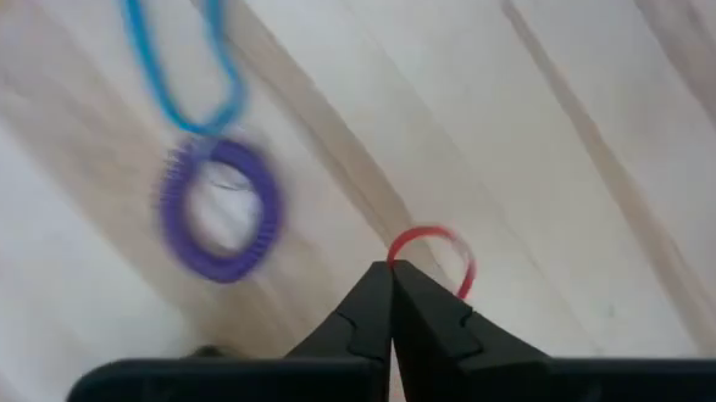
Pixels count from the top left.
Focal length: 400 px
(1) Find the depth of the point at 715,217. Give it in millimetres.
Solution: 147 millimetres
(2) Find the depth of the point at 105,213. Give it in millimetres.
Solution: 161 millimetres
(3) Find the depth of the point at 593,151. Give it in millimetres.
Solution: 145 millimetres
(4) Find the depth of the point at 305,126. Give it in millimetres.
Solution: 150 millimetres
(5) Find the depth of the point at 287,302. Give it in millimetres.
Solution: 163 millimetres
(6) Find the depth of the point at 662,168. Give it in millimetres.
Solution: 145 millimetres
